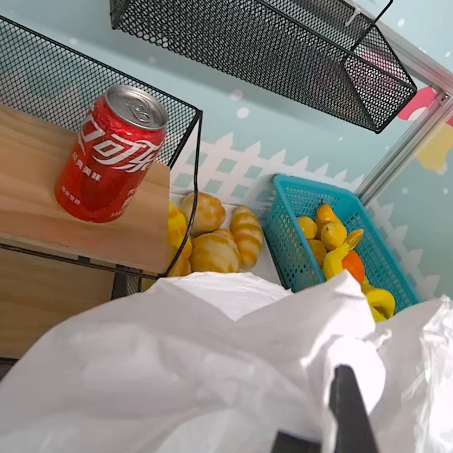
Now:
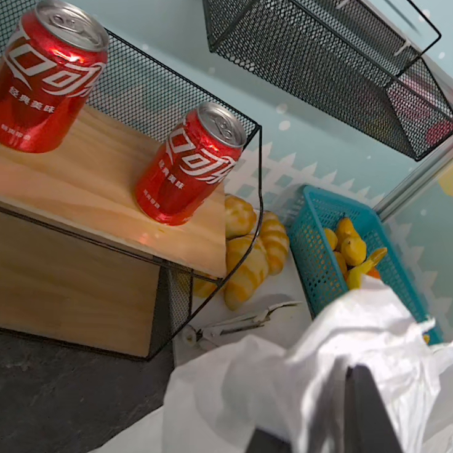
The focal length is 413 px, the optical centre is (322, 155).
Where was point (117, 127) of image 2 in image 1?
[41, 126]
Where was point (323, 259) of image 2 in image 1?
[298, 248]
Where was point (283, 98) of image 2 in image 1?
[234, 84]
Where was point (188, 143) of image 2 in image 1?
[97, 129]
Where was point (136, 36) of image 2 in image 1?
[61, 30]
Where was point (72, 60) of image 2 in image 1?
out of view
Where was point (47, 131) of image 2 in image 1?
out of view
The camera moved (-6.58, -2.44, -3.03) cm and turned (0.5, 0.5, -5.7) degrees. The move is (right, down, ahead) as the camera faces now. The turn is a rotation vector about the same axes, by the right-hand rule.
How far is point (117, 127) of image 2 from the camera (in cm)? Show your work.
Same point in image 1: (41, 126)
Lens distortion: small
Without the rotation = (41, 126) rotated by (-0.5, -0.5, 5.7) degrees = (40, 101)
Parallax in x = 40 - 117 = -77 px
Pixels from centre = 40 - 322 = -282 px
Depth = (focal length * move right - pixels from centre * move ahead) / parallax = (413 * (-6.58) - (-282) * (-3.03)) / (-77) = (-2717.54 - 854.46) / (-77) = -3572 / (-77) = 46.4 cm
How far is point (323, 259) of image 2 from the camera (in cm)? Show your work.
Same point in image 1: (298, 248)
Lens distortion: small, but non-square pixels can throw off triangulation
Estimated depth ≈ 75.4 cm
